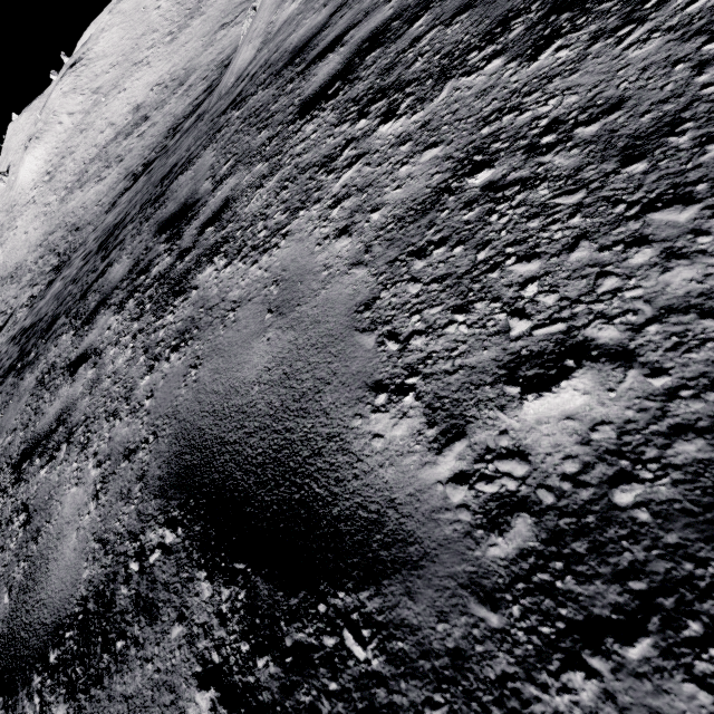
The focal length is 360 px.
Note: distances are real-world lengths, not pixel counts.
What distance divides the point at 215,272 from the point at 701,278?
2451 mm

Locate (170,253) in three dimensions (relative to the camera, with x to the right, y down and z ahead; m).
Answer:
(-1.86, -1.03, 3.55)

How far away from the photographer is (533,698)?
1.79 feet

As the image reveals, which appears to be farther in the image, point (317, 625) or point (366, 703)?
point (317, 625)

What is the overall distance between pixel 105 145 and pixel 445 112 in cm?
5488

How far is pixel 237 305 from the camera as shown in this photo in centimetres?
200

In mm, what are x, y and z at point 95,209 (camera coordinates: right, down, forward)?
(-21343, -12060, 29125)

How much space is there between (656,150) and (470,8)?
1702 millimetres

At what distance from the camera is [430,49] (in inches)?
76.9

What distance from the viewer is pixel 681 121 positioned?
871 mm

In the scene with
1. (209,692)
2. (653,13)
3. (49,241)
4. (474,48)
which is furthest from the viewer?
(49,241)

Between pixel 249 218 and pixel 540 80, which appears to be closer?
pixel 540 80

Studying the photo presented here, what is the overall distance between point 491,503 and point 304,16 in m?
6.85

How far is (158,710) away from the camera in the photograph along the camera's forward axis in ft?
3.22

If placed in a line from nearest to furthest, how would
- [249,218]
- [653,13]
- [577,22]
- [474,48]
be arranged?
[653,13], [577,22], [474,48], [249,218]

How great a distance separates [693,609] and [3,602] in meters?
3.03

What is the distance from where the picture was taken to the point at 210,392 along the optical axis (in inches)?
66.6

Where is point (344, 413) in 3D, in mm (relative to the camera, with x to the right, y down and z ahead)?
(-39, 172, 1091)

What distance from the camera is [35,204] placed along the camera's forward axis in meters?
50.5

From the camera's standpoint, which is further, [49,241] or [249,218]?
[49,241]

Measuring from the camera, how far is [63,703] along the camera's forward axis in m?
1.25

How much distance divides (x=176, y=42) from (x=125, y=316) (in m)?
55.1

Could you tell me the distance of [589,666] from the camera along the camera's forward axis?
1.73ft
